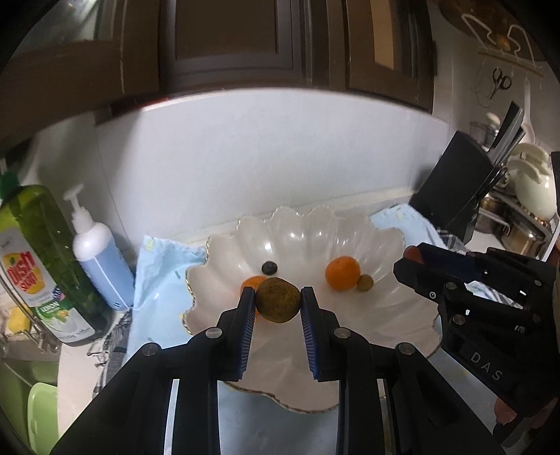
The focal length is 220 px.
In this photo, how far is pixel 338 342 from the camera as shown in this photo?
2.75 inches

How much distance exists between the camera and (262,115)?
0.249m

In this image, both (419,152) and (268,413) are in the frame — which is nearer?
(268,413)

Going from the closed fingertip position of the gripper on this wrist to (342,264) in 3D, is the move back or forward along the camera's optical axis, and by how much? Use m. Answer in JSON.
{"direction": "forward", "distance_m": 0.128}

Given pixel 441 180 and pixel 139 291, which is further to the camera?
pixel 441 180

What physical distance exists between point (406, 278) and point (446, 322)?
5.5 centimetres

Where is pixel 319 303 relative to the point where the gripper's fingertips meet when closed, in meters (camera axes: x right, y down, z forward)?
(0.053, 0.047, 0.126)

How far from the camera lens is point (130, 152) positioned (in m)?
0.203

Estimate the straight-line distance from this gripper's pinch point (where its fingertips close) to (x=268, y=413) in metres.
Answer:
0.132

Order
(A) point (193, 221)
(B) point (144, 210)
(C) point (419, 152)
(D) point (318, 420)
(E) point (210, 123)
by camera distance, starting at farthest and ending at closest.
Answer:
(C) point (419, 152)
(A) point (193, 221)
(B) point (144, 210)
(E) point (210, 123)
(D) point (318, 420)

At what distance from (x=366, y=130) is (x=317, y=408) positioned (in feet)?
1.287

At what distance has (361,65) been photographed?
0.304 meters

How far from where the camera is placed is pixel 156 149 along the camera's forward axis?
0.218 m

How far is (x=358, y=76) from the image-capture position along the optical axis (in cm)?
31.8

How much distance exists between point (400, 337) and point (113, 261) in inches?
13.45

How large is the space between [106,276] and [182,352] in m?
0.218

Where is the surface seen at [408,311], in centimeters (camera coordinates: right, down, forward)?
(15.1, 8.5, 20.5)

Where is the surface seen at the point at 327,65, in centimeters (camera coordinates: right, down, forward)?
(9.2, -31.9, 29.5)

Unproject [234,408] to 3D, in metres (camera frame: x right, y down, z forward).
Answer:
(-0.041, 0.162, 0.154)

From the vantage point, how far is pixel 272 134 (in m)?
0.270

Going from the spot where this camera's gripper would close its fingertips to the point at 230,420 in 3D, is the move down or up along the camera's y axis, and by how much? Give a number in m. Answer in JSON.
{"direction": "down", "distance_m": 0.136}

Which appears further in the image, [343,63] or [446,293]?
[343,63]

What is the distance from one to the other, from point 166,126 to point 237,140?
9.4 centimetres

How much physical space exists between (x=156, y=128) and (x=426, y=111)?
66.0cm

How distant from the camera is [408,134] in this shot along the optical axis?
1.198 ft

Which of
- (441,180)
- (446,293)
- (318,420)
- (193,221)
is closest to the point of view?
(446,293)

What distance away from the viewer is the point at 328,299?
261 mm
